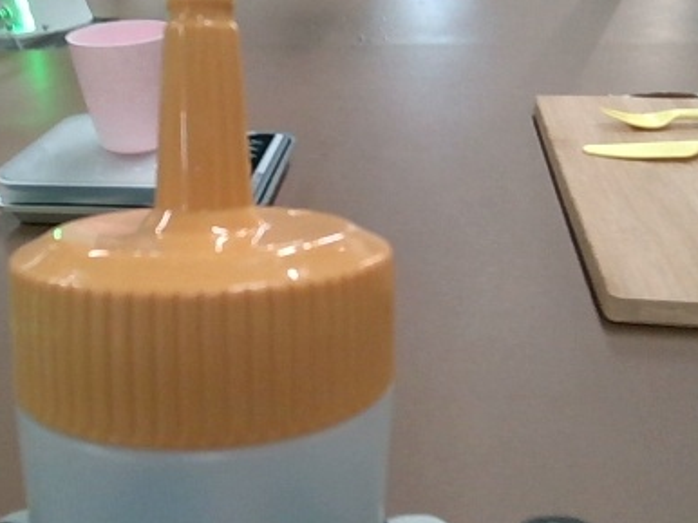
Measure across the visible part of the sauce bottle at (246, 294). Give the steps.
True size ≈ 4.8 cm
Edge pixels: (11, 294), (393, 294)
Apparent size = 393 − 11 = 382 px
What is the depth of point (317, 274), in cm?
8.2
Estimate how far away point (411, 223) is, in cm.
47.5
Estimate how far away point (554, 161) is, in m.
0.53
